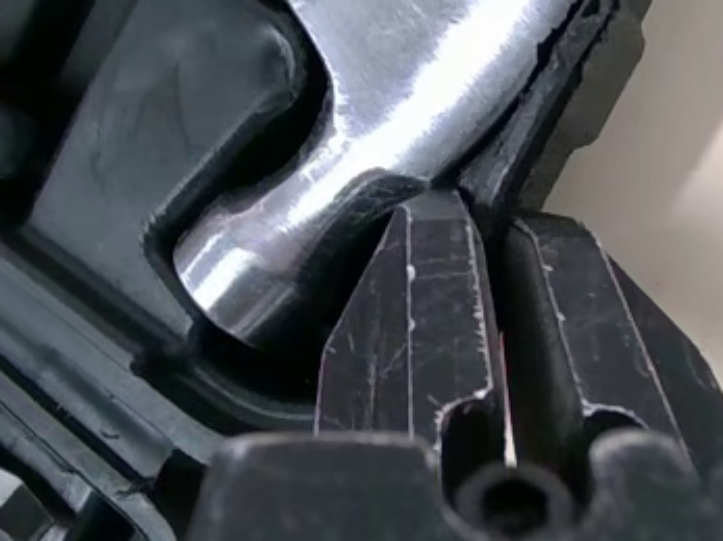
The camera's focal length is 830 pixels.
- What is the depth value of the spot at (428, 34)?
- 10.2 cm
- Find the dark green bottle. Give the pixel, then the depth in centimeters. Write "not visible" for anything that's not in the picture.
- not visible
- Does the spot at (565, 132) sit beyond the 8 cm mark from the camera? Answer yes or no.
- Yes
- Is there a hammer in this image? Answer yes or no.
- Yes
